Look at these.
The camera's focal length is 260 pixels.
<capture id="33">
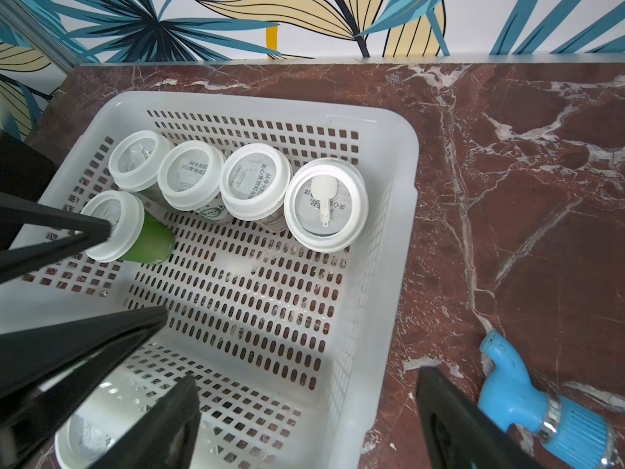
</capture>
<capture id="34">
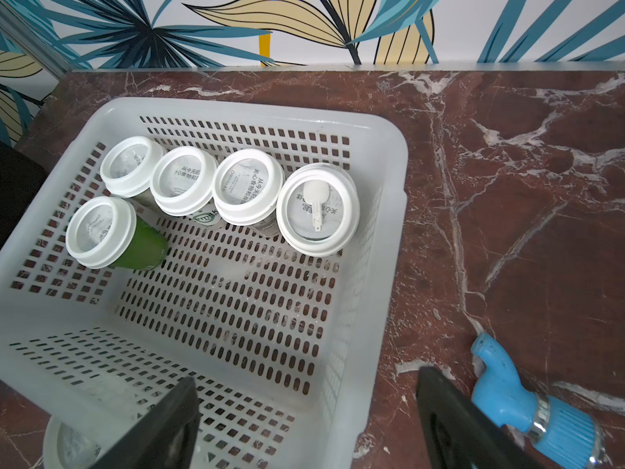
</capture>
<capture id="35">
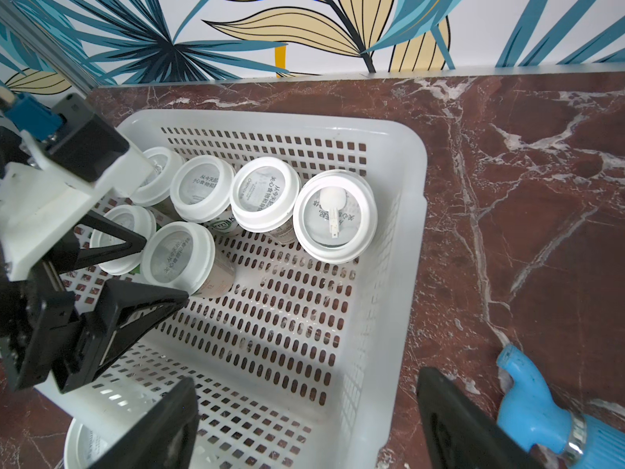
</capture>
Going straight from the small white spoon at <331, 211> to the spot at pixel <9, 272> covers 0.204m.
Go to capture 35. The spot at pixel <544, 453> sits 0.201m from the camera.
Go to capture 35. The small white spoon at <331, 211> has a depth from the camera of 0.228m.
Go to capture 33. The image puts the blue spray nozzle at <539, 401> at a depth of 0.195m.
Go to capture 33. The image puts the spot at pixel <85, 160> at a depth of 0.282m.
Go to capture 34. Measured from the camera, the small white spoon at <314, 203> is 0.229m away.
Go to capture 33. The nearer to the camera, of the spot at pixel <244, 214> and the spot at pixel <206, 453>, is the spot at pixel <206, 453>.
